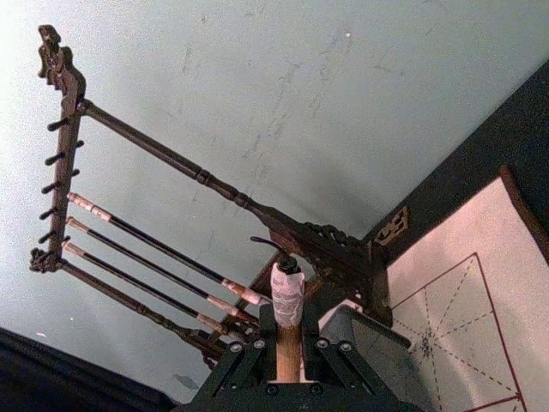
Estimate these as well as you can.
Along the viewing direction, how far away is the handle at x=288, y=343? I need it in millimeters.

Approx. 160 mm

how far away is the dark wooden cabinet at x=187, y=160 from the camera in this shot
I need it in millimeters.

Dark wooden cabinet not found

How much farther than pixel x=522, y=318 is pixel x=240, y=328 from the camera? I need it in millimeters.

Approx. 235 mm

